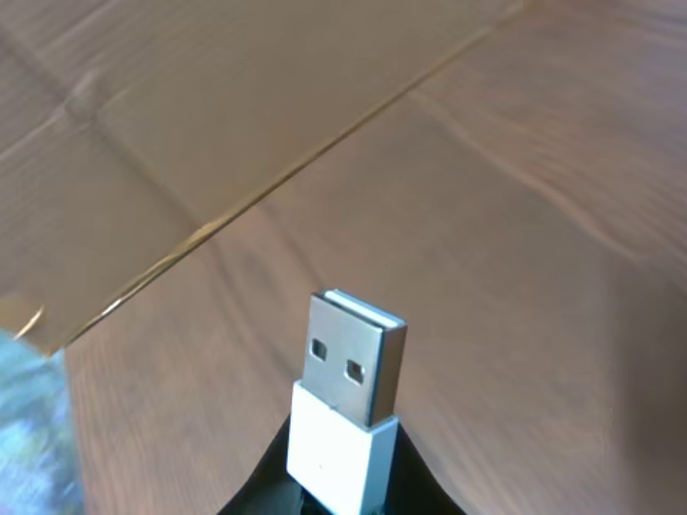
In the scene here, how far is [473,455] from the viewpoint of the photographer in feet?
0.958

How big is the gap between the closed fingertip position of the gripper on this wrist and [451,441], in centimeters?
23.4

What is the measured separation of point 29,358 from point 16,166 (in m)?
0.233

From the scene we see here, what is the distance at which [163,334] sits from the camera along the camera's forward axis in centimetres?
44.3

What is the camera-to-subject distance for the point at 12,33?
1.010ft

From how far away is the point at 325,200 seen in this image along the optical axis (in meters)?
0.458

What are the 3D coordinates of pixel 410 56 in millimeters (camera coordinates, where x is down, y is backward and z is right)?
(-208, -481, 69)

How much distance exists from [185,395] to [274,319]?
0.099 meters

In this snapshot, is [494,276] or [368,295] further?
[368,295]

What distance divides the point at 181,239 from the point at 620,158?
409 mm

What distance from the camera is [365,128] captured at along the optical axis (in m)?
0.494

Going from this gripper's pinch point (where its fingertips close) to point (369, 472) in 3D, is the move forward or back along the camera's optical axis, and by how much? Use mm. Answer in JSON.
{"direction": "back", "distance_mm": 26}

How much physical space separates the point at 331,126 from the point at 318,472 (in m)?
0.448

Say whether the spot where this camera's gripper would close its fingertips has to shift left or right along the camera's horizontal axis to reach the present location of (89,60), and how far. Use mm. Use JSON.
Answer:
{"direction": "left", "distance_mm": 186}

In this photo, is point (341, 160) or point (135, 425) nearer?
point (135, 425)

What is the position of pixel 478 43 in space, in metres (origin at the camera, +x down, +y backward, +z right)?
(-0.230, -0.499, 0.146)

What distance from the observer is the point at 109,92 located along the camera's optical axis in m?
0.361

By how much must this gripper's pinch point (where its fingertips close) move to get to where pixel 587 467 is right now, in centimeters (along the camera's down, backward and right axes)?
(8.8, -17.2, 14.2)

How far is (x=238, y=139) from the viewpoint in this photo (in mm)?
444

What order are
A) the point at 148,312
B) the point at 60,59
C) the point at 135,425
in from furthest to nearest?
the point at 148,312 > the point at 135,425 > the point at 60,59

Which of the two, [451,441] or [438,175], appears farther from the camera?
[438,175]

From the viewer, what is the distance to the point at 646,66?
40.3cm

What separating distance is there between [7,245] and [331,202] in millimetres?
285

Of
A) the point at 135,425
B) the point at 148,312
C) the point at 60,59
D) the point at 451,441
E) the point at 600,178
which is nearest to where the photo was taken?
the point at 451,441

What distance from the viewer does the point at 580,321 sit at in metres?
0.311

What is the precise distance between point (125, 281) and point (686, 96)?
53.7cm

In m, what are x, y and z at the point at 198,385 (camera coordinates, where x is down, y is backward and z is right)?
(0.110, -0.397, -0.124)
